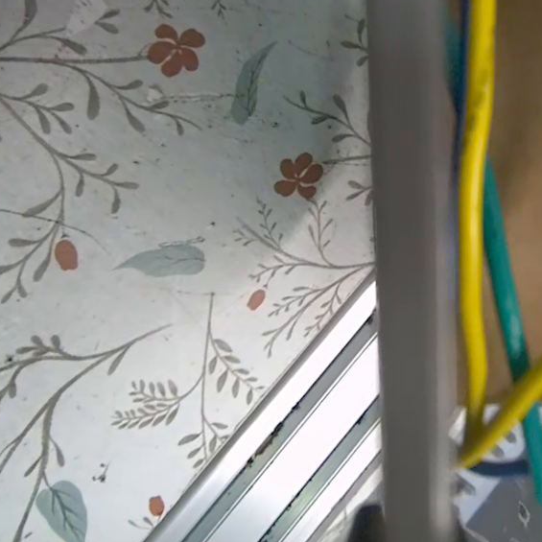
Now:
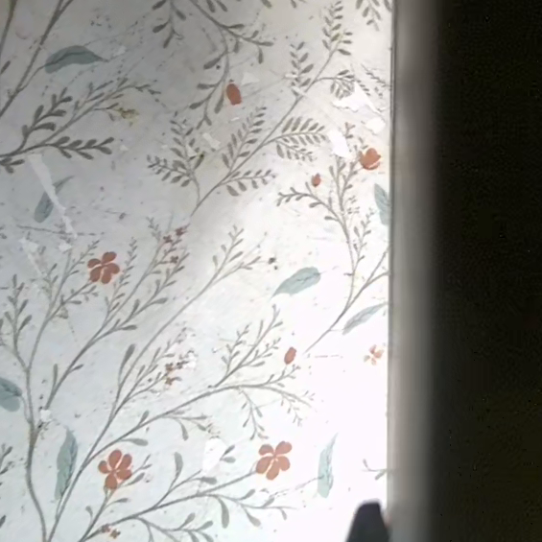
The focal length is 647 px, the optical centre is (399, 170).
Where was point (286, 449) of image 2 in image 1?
[196, 41]
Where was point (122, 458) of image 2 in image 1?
out of view
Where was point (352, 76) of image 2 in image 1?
out of view
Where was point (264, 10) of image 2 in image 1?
out of view
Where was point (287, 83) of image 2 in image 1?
out of view
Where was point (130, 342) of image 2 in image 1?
out of view
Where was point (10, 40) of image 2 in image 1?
out of view
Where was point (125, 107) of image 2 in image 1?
out of view
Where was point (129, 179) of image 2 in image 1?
out of view
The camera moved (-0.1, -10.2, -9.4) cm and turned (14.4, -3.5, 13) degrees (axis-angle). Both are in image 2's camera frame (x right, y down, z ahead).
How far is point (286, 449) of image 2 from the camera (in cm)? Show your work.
Same point in image 1: (196, 41)
Lens distortion: small, but non-square pixels can throw off triangulation
Depth: about 33.1 cm
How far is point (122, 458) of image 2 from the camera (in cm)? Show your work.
Same point in image 1: out of view, so can't triangulate
Depth: about 30.5 cm
